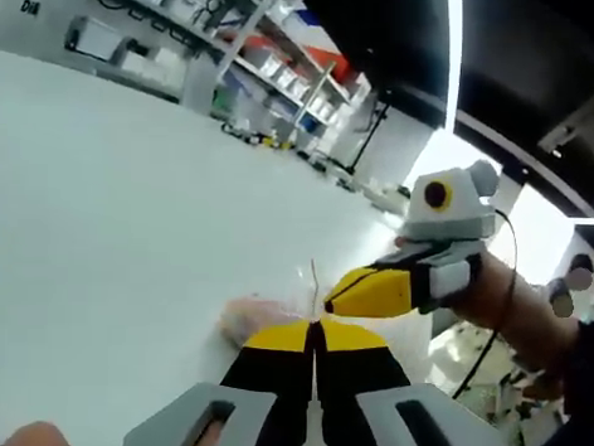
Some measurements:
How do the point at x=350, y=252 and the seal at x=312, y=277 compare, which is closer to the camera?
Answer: Going with the seal at x=312, y=277.
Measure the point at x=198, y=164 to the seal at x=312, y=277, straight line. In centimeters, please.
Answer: Estimated: 32.5 centimeters.
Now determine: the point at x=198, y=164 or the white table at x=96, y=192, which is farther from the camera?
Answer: It would be the point at x=198, y=164.
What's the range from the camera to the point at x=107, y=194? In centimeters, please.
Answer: 23.7 centimeters or so.
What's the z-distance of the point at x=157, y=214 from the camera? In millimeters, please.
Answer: 270 millimeters, roughly.
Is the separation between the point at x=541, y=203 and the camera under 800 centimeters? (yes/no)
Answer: Yes.
